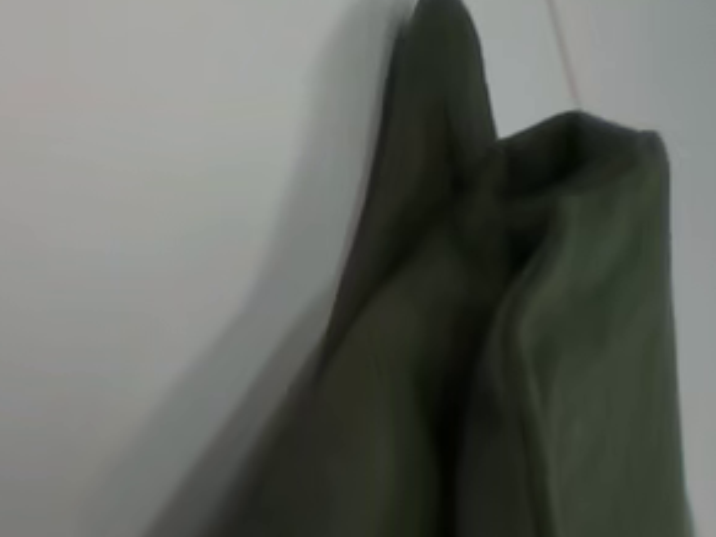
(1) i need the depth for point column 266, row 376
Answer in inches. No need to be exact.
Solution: 8in
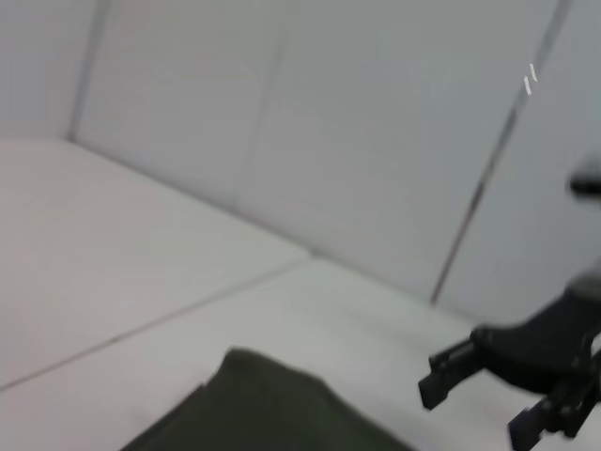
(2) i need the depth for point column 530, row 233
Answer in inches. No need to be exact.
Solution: 32in
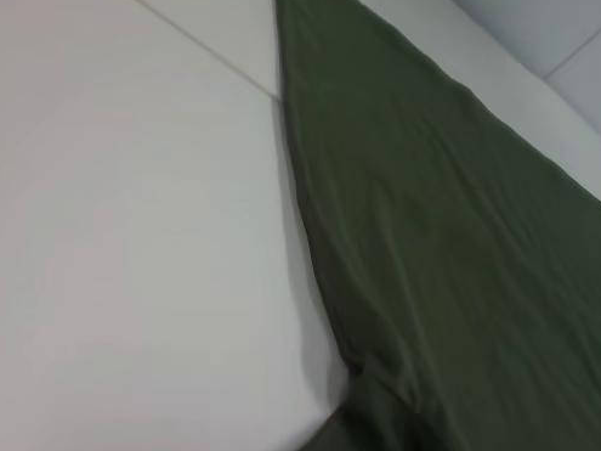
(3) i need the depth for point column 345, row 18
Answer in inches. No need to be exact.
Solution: 22in
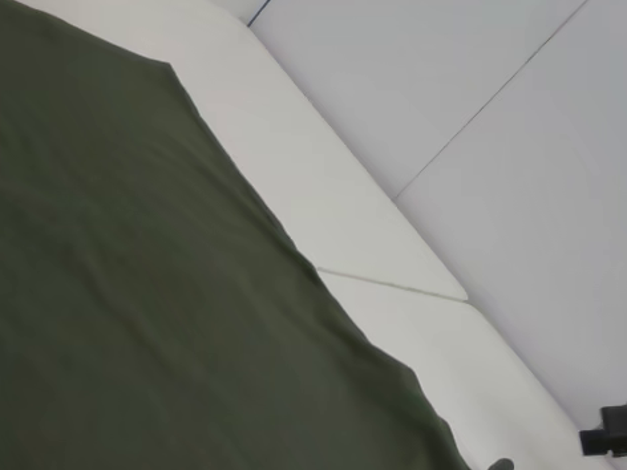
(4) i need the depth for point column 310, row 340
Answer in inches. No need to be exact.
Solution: 22in
